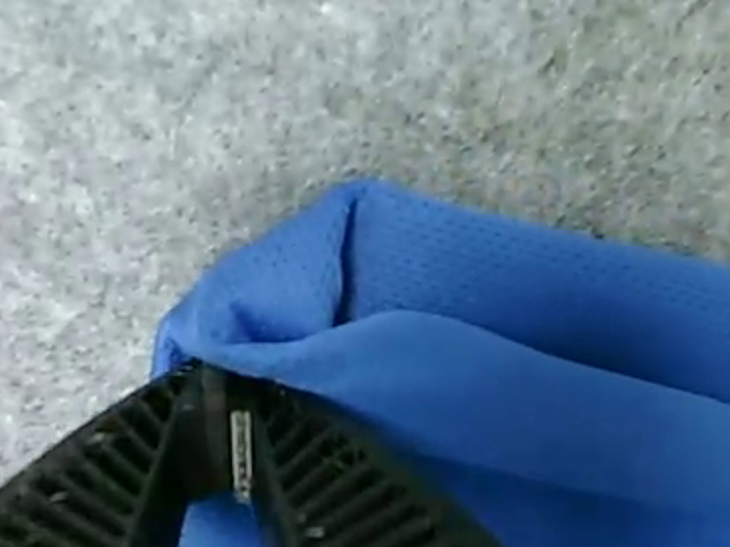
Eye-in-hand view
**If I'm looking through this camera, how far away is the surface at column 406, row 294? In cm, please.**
Approximately 11.4 cm.

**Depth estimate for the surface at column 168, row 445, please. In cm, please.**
I'd say 10.6 cm.

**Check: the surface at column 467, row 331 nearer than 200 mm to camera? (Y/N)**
Y

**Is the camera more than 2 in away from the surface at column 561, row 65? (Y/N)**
Y

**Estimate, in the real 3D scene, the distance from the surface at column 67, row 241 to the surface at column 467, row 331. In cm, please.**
Approximately 5.3 cm.

